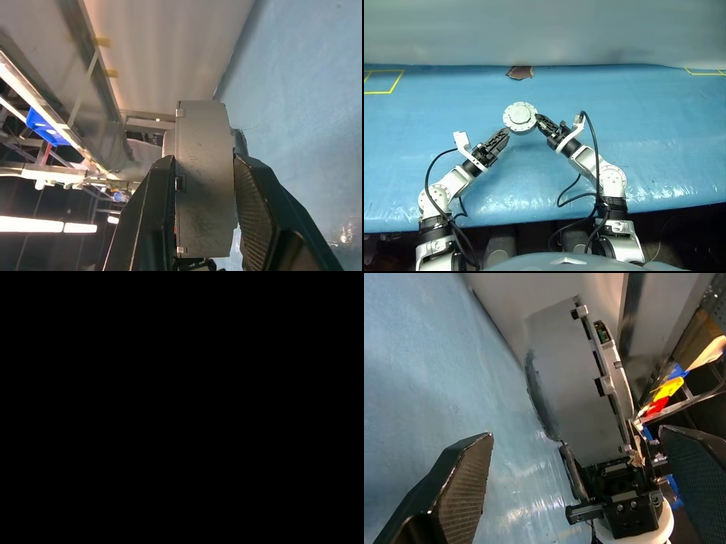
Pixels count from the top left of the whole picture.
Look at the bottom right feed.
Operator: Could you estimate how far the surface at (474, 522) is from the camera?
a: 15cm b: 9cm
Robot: b
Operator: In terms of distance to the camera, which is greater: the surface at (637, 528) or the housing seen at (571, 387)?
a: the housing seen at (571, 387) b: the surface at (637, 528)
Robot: b
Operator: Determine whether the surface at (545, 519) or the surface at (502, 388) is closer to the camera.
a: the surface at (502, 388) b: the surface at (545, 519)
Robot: b
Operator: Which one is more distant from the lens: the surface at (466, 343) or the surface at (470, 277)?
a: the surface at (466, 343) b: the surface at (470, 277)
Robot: b
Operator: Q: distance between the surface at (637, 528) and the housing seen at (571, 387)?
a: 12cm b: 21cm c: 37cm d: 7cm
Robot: a
